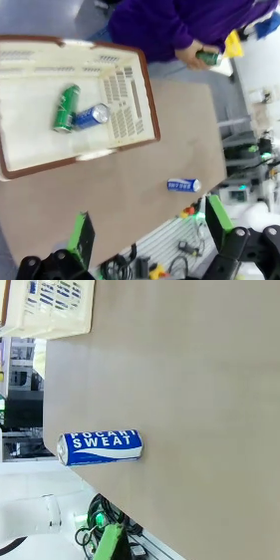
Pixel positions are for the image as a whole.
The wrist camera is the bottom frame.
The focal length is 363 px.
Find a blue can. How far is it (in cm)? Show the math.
Pixel: (100, 447)
Endpoints: (56, 450), (142, 445)
Size in pixels = √((142 - 56)² + (450 - 445)²) = 86 px
Physical size ≈ 12.8 cm
Distance from the camera = focal length × physical size / size in pixels = 363 × 12.8 / 86 = 54.0 cm
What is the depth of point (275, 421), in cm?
34.8
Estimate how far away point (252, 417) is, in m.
0.375
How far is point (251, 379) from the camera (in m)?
0.374
